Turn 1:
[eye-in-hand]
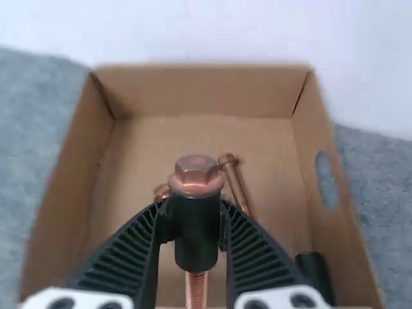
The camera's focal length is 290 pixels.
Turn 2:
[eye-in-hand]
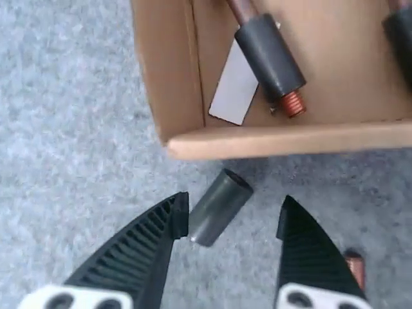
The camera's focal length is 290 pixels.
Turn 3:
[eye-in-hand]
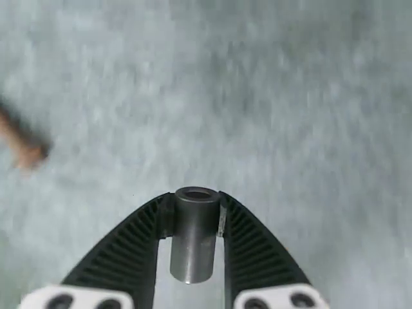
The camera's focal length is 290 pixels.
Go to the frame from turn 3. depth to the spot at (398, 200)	18.2 centimetres
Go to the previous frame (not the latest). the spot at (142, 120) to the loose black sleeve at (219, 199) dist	5.7 centimetres
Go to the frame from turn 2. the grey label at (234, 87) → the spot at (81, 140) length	8.6 centimetres
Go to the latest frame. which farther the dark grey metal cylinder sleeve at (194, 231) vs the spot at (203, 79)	the spot at (203, 79)
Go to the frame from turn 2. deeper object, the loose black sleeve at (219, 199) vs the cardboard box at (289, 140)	the loose black sleeve
